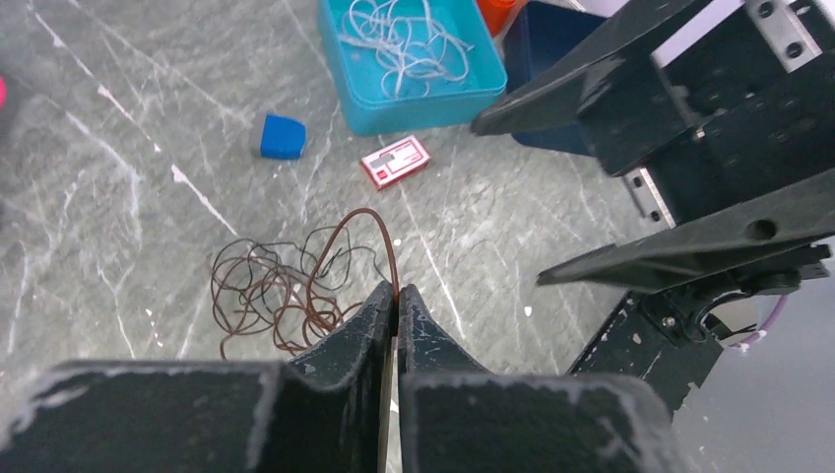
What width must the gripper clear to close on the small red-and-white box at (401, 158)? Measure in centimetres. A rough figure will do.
About 4 cm.
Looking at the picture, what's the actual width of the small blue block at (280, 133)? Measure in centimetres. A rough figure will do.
About 6 cm.
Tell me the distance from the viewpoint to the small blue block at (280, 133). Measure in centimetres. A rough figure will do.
About 44 cm.
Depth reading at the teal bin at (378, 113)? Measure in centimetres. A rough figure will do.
About 45 cm.
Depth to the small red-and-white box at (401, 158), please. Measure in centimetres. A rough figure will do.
About 47 cm.
